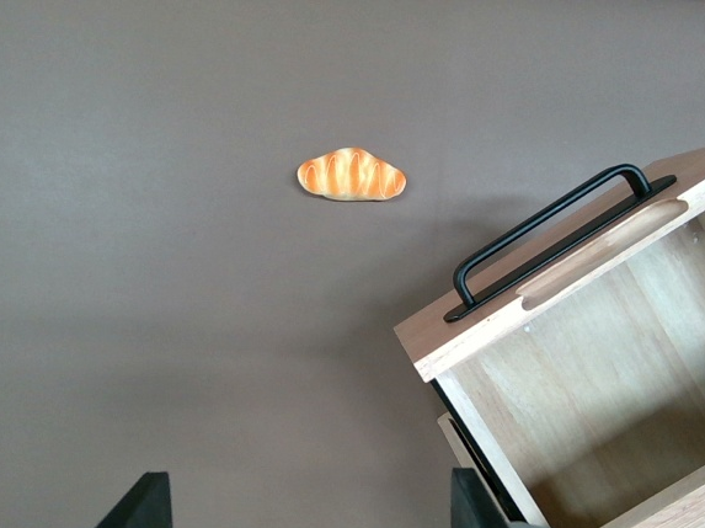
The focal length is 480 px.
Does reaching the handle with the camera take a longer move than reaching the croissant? No.
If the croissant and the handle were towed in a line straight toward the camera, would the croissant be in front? No.
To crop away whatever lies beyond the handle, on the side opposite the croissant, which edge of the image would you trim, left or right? Right.
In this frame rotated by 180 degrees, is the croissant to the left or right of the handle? Right.
